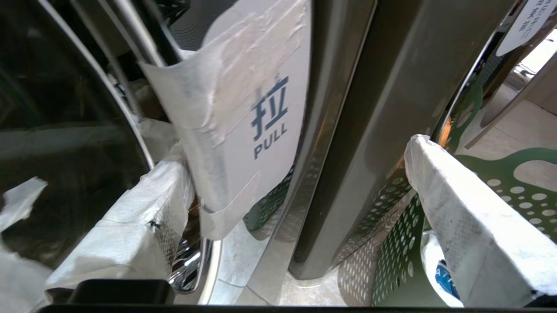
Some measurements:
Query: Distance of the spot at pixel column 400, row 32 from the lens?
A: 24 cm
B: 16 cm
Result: B: 16 cm
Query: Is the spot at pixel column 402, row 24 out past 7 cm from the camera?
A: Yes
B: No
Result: A: Yes
